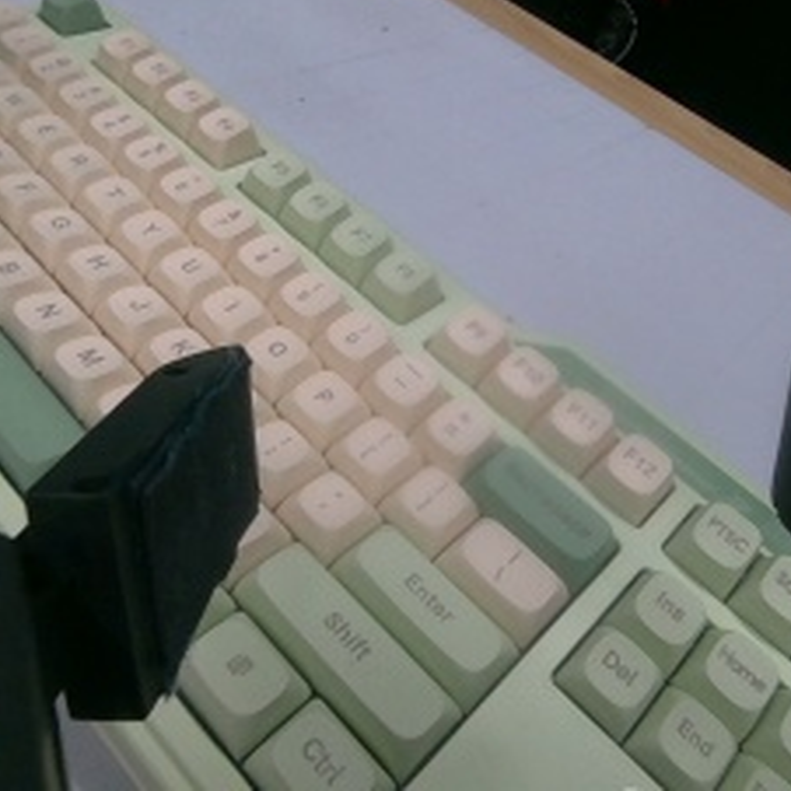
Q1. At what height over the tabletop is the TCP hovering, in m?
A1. The drop is 0.097 m.

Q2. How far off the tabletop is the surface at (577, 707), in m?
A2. It's 0.024 m up.

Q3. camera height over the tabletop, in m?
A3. The camera is at 0.177 m.

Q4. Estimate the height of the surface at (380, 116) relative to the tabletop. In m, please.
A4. It's 0.000 m up.

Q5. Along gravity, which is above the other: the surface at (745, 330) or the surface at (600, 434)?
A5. It's the surface at (600, 434).

